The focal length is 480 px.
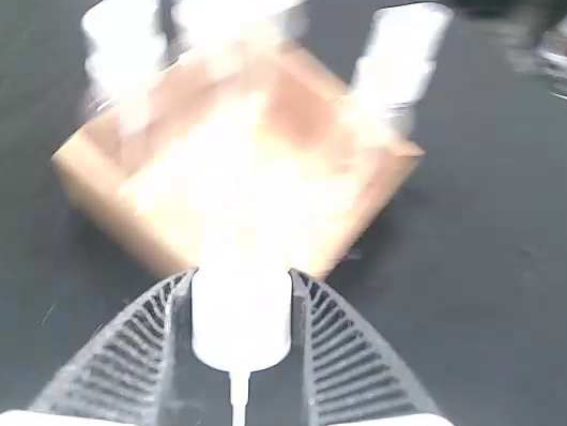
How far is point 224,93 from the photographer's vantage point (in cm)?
34.6

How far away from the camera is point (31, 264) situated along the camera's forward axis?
280mm

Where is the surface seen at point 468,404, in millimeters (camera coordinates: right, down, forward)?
(113, 117, 306)

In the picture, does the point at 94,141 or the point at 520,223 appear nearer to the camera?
the point at 94,141

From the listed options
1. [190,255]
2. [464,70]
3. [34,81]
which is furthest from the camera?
[464,70]

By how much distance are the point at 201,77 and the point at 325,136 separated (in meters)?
0.097

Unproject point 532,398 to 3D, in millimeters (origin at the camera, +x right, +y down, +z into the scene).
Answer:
(158, 118, 318)

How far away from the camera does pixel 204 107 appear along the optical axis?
0.342 m

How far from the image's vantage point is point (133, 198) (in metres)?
0.255

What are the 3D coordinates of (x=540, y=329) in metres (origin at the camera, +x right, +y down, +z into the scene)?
(0.175, 0.079, 0.340)

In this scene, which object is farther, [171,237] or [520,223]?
[520,223]

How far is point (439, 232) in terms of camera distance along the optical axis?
0.354 metres

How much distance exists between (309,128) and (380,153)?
5.7cm

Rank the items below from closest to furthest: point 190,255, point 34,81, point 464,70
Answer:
point 190,255
point 34,81
point 464,70

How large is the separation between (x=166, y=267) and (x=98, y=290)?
44 millimetres

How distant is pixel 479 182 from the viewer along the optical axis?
381 mm

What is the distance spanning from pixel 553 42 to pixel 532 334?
1234 millimetres

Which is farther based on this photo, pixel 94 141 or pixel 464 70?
pixel 464 70

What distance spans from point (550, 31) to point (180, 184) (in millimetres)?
1343

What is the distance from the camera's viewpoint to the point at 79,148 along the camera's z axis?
0.860 ft

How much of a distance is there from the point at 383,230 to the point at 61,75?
250mm

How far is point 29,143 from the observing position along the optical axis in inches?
12.14

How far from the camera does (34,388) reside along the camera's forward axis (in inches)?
10.07
